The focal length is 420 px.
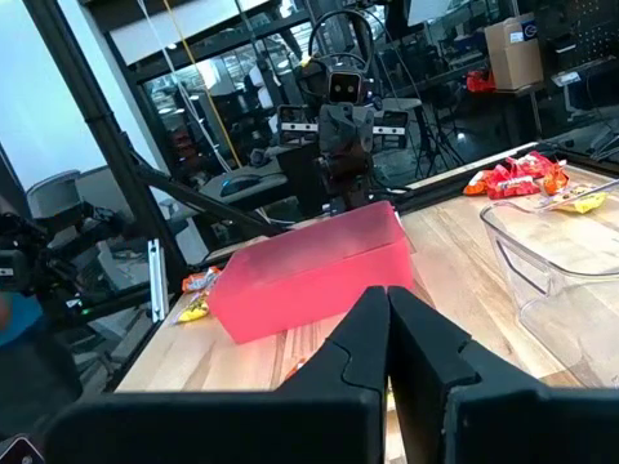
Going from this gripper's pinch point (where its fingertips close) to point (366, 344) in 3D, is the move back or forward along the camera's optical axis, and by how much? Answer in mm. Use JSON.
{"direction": "back", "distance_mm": 36}

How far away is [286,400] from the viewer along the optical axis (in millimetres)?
35

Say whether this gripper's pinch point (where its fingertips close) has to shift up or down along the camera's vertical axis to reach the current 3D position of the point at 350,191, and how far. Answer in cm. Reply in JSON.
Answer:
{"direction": "up", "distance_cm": 9.0}

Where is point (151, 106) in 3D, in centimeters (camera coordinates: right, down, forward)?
(-131.2, -105.5, 364.3)

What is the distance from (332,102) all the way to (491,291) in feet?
1.102

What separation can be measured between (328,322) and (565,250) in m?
0.284

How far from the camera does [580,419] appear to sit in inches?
1.28

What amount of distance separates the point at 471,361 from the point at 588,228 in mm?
506

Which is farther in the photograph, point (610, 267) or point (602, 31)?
point (602, 31)

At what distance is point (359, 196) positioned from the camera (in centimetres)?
74.0

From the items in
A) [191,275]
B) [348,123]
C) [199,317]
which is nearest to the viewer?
[348,123]

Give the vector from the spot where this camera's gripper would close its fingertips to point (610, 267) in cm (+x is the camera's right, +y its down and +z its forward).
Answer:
(27.7, 1.7, 27.7)

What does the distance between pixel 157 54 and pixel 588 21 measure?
10.120 feet

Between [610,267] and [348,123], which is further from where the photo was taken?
[348,123]

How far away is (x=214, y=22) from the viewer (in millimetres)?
3429

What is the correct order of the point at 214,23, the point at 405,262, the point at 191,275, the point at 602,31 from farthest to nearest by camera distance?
the point at 214,23 > the point at 602,31 > the point at 191,275 > the point at 405,262

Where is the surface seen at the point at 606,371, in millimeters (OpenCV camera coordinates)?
(215, 101, 280)

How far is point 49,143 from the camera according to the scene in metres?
2.696

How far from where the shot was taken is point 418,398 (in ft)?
0.240

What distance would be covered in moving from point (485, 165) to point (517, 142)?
2.054m

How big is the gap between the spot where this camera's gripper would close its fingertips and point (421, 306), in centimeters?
1.9

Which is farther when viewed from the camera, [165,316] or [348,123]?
[165,316]

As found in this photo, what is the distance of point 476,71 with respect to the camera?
2730mm

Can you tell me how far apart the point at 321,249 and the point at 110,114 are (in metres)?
0.416

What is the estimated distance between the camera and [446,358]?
6.5cm

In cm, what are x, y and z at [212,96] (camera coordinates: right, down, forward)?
(-78.6, -111.4, 351.4)

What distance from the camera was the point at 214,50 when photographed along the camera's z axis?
3486 mm
